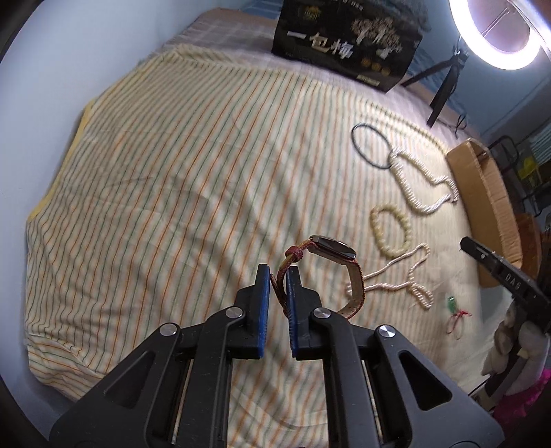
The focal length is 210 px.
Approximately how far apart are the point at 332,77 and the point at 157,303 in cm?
38.2

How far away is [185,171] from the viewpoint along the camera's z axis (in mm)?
178

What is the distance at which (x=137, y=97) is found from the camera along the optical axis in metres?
0.190

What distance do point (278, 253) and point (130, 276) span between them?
12.8 cm

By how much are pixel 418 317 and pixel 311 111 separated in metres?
0.281

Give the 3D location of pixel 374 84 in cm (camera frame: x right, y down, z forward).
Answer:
(18.1, -24.5, 30.4)

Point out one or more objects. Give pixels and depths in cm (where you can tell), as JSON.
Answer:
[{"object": "ring light", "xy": [499, 31]}, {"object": "wristwatch", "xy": [332, 247], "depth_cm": 12.4}]

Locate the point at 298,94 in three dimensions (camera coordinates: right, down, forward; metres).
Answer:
(0.030, -0.160, 0.244)

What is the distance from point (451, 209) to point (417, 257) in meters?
0.133

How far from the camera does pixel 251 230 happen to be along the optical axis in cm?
17.5

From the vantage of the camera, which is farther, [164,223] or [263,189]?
[263,189]

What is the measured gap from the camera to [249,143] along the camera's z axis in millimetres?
201

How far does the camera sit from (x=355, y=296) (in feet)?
0.406

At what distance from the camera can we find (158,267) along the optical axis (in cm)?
14.8

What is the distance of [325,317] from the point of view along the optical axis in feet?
0.228

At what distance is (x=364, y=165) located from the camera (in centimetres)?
23.0

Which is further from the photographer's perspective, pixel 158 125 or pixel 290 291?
pixel 158 125

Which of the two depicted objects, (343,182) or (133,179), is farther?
(343,182)
